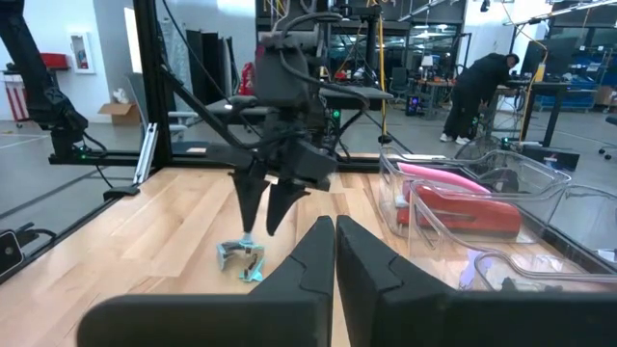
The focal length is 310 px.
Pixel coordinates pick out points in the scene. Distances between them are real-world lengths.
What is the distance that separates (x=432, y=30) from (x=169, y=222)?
5370 millimetres

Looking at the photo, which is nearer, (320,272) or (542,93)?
(320,272)

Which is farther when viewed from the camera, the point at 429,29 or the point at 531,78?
the point at 429,29

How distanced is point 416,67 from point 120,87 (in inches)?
192.13

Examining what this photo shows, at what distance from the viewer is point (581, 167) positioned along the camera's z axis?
11.899 feet

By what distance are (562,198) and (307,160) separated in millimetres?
395

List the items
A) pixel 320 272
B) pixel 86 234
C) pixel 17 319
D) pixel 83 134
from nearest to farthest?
1. pixel 320 272
2. pixel 17 319
3. pixel 86 234
4. pixel 83 134

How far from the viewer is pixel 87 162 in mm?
770

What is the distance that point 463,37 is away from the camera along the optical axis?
4726 mm

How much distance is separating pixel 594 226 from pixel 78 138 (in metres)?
1.047

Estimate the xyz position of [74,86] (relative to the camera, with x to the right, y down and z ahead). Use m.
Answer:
(-3.546, -1.370, 4.743)

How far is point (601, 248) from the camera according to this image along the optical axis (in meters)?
0.434

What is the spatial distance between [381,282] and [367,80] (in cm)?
162.9

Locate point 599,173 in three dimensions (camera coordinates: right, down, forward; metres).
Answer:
(3.265, -0.031, 3.463)

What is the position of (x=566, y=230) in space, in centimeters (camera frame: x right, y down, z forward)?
(39.6, 8.4, 47.3)

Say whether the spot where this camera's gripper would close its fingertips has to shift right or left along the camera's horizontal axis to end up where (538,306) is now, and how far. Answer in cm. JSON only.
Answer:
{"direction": "right", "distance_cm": 1.7}

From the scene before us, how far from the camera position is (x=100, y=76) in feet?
16.094

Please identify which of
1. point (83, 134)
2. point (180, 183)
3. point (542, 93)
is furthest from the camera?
point (542, 93)

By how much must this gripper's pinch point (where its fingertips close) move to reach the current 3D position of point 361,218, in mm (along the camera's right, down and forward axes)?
(82, 54, 427)

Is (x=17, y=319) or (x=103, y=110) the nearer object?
(x=17, y=319)

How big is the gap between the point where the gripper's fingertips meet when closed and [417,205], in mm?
289

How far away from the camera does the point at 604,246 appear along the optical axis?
0.431m

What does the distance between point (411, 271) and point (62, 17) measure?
20.003ft

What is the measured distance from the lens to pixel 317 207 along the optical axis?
574mm

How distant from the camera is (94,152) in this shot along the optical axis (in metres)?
0.798

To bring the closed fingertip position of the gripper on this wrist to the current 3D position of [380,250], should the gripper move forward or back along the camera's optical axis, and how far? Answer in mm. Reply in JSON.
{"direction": "back", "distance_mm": 31}

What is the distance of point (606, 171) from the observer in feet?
11.602
